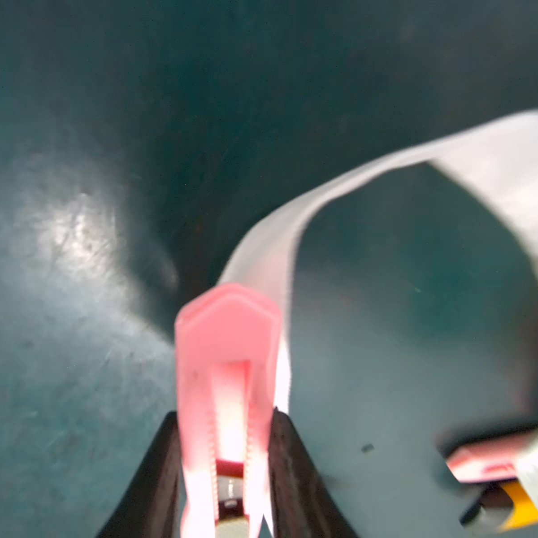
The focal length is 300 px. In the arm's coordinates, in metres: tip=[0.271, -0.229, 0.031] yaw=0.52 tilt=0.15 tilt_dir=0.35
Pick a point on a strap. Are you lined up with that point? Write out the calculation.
Strap: pixel (496, 186)
Spot straight below the gripper: (226, 432)
Error right in the picture ≈ 0.092 m
Error up in the picture ≈ 0.064 m
Picture right, in the arm's axes = (cos(yaw), sin(yaw)) = (cos(0.52), sin(0.52)) = (0.868, 0.497)
Picture up, in the arm's axes = (-sin(yaw), cos(yaw)) = (-0.497, 0.868)
Move = error right × picture right + error up × picture up = 0.092 × (0.868, 0.497) + 0.064 × (-0.497, 0.868) = (0.048, 0.101) m
Goal = tip + move = (0.271, -0.229) + (0.048, 0.101) = (0.319, -0.128) m
Distance to move = √(0.048² + 0.101²) = 0.112 m
Lined up (within 0.02 m)? 0.112 ≥ 0.02, so no
